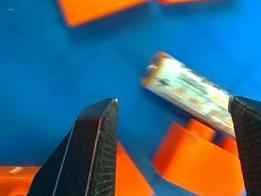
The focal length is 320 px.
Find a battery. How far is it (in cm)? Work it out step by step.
Location: (189, 95)
Endpoints: (185, 111), (205, 77)
Size in the image = √((205 - 185)² + (111 - 77)²) = 39 px
Actual size ≈ 1.4 cm
Depth = focal length · actual size / size in the image = 320 · 1.4 / 39 = 11.5 cm
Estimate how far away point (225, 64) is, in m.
0.126
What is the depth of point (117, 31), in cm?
11.3
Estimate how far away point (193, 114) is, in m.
0.117
